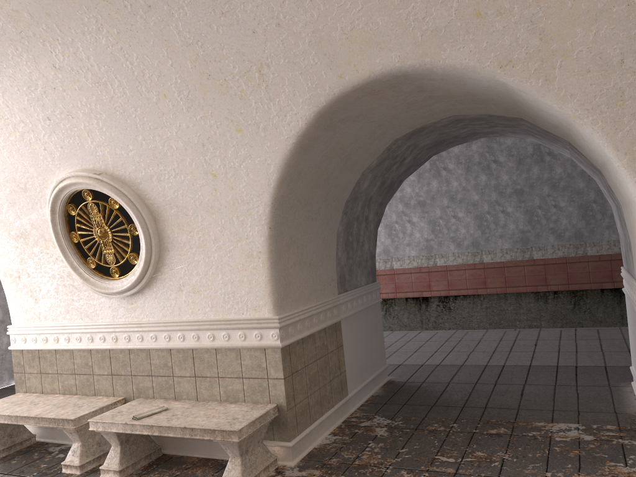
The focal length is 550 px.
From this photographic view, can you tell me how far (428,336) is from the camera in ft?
30.6

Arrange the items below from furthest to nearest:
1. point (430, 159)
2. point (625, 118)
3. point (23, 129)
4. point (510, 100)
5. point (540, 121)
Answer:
point (430, 159), point (23, 129), point (540, 121), point (510, 100), point (625, 118)

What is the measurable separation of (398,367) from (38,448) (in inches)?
170

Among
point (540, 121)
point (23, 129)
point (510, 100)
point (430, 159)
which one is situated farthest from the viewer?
point (430, 159)

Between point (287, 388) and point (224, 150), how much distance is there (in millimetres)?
2004

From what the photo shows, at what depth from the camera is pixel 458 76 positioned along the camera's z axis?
360 centimetres

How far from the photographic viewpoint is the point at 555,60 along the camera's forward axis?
3.18 metres

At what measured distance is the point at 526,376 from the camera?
21.0 feet

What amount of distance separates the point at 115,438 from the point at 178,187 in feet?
7.17

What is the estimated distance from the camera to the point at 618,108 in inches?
126

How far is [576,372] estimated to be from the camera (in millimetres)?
6367

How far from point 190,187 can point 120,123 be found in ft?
2.45

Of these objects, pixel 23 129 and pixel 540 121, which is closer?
pixel 540 121

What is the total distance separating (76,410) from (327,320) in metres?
2.43

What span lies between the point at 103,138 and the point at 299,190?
1.68 m

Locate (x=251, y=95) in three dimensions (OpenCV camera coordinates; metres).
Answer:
(-0.47, -1.01, 3.91)

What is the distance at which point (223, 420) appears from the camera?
4.28m

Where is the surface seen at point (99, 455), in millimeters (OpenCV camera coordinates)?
(-1972, 1961, 4975)

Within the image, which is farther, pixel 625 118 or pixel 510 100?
pixel 510 100

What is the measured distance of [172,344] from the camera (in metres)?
5.01

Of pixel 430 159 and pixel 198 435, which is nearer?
pixel 198 435

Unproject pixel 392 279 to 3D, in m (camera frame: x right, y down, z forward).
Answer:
(1.72, 0.95, 12.62)

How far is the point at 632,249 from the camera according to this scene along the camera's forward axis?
452 cm
